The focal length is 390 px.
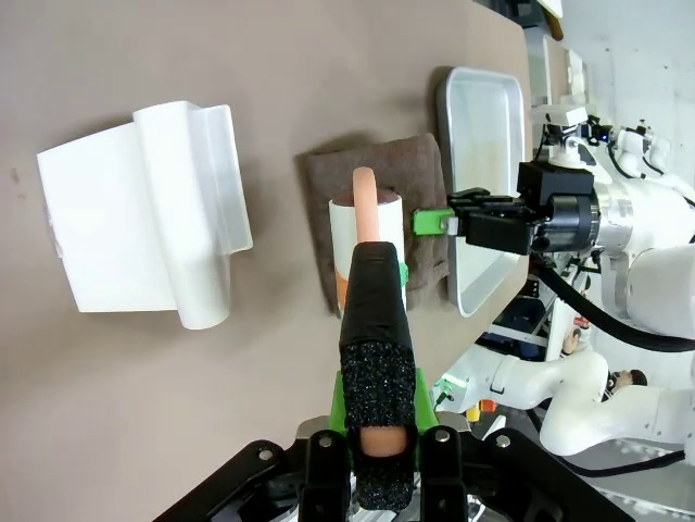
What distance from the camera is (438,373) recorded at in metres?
0.607

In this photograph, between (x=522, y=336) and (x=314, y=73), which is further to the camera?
(x=522, y=336)

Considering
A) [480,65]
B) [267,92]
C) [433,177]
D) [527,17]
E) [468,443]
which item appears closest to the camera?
[468,443]

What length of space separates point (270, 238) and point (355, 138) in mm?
134

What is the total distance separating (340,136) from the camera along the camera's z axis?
1.164 feet

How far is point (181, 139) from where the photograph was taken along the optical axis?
0.154m

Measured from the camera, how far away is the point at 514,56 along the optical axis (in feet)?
2.112

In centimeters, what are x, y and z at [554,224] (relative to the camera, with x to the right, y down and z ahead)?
(19.1, -3.9, 32.9)

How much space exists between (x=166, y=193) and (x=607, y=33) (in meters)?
3.426

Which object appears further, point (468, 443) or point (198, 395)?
point (198, 395)

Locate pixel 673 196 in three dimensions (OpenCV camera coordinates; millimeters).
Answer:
(363, -79, 327)

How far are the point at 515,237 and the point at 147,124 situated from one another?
291mm

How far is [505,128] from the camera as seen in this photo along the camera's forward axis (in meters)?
0.641

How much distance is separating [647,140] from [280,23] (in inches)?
68.81

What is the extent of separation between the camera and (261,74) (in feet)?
0.917

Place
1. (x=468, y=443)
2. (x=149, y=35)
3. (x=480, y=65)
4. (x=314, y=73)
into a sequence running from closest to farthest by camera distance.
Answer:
(x=468, y=443), (x=149, y=35), (x=314, y=73), (x=480, y=65)

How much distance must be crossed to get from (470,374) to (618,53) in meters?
2.963

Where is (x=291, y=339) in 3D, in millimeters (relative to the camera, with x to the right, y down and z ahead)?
(-52, 67, 357)

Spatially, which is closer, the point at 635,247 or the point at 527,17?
the point at 635,247

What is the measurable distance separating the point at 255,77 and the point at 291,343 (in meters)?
0.232

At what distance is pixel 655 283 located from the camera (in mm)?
295

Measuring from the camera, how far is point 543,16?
2.281 metres

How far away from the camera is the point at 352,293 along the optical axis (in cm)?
12.7
